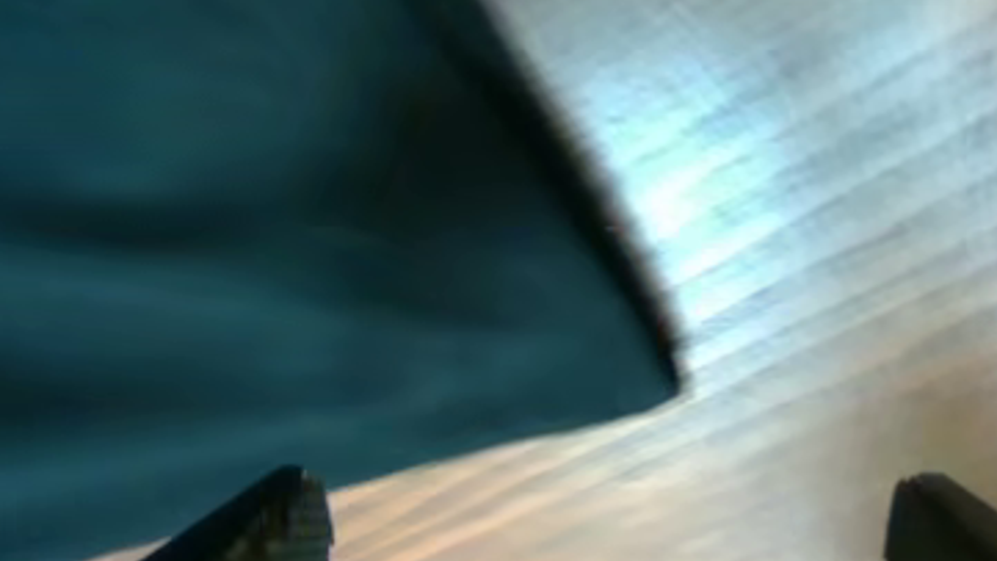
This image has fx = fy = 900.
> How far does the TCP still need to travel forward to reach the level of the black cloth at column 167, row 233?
About 71 millimeters along the axis.
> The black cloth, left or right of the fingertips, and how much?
Best guess: 80 millimeters left.
